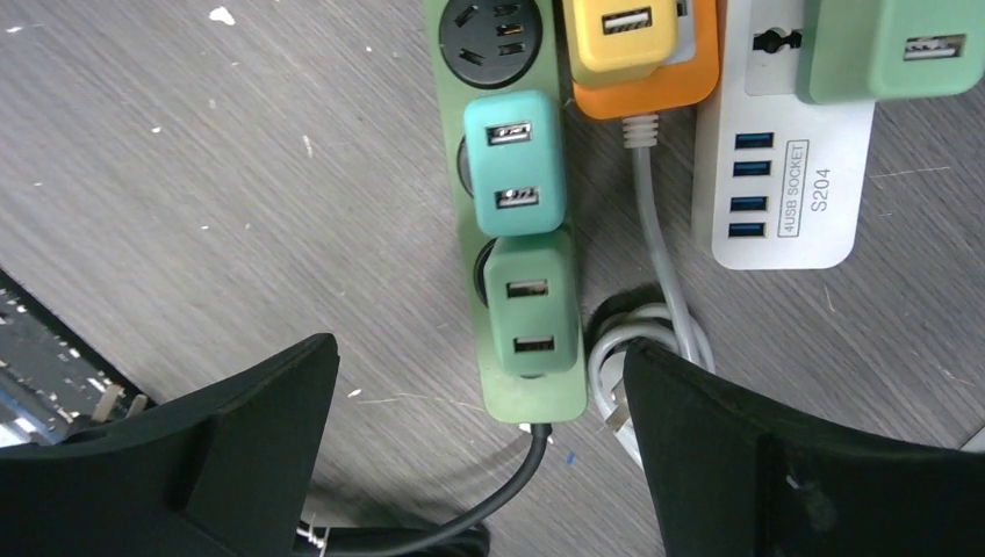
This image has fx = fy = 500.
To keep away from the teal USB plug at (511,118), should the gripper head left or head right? left
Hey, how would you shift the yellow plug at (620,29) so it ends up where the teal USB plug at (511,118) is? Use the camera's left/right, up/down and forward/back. 2.8 centimeters left, 2.1 centimeters down, 0.8 centimeters forward
